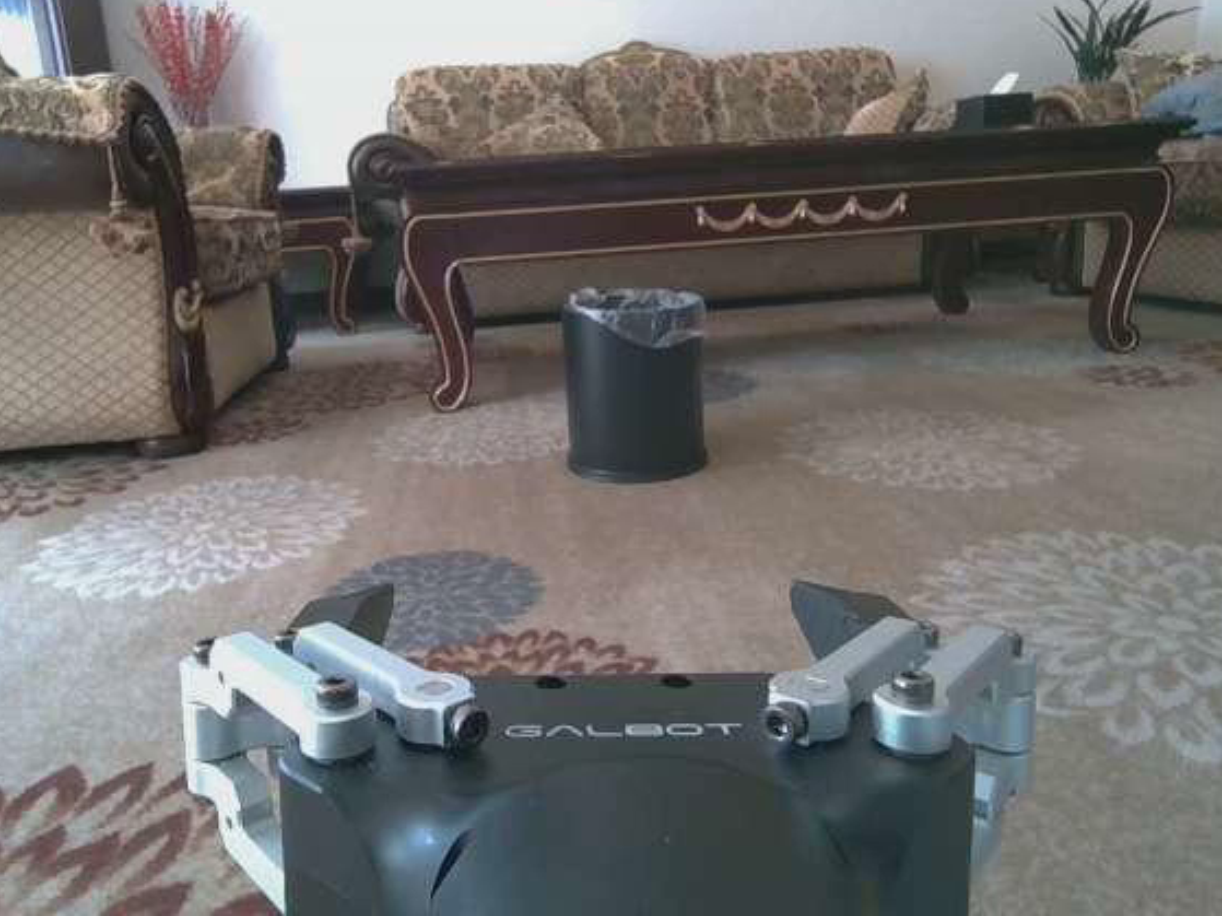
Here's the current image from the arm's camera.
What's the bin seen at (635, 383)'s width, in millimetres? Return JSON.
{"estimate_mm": 203}
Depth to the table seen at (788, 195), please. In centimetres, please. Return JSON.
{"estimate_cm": 180.0}
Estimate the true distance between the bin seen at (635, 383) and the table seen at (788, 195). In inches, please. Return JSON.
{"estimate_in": 30.2}
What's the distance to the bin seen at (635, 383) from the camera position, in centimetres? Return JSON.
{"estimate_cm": 126.7}
